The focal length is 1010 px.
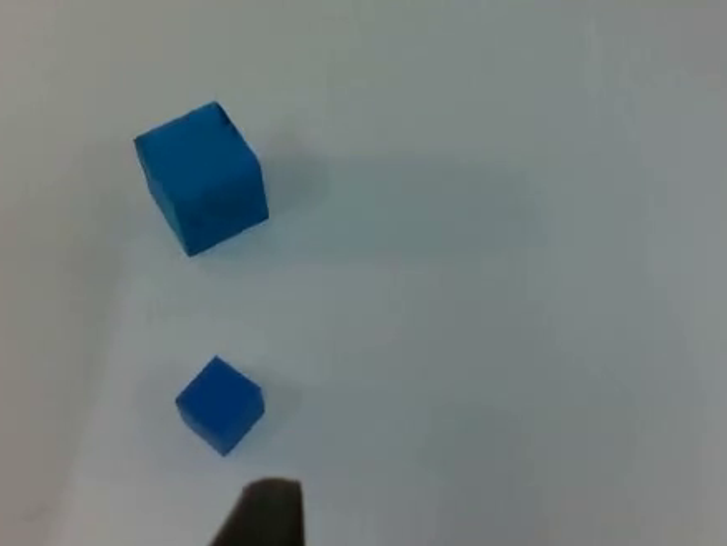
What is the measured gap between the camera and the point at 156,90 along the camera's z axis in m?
0.598

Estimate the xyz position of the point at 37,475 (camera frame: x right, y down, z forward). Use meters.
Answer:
(-0.152, 0.094, 0.470)

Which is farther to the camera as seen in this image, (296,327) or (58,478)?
(296,327)

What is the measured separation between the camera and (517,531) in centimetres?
45.2

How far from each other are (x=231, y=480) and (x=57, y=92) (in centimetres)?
27.0

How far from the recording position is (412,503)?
460 mm

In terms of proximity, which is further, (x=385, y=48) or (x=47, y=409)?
(x=385, y=48)

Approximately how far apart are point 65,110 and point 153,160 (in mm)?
118

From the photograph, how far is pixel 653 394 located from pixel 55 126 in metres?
0.360

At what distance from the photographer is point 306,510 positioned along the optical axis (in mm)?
459

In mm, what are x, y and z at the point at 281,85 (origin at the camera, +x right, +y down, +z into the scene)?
(-49, -111, 599)

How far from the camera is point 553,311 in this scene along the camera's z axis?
0.513 m

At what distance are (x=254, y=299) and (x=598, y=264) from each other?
0.179m

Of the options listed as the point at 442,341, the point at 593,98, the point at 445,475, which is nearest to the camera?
the point at 445,475

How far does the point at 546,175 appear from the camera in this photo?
0.559 metres

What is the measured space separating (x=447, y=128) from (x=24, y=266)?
24.5cm

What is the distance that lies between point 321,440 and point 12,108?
28.0 centimetres

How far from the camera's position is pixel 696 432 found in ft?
1.562

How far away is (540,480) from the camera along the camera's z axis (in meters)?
0.465

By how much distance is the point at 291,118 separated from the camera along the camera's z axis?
0.585 meters

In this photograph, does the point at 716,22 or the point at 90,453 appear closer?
the point at 90,453

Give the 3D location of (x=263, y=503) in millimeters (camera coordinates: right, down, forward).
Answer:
(-11, 25, 108)

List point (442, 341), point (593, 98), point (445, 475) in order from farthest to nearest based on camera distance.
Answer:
1. point (593, 98)
2. point (442, 341)
3. point (445, 475)
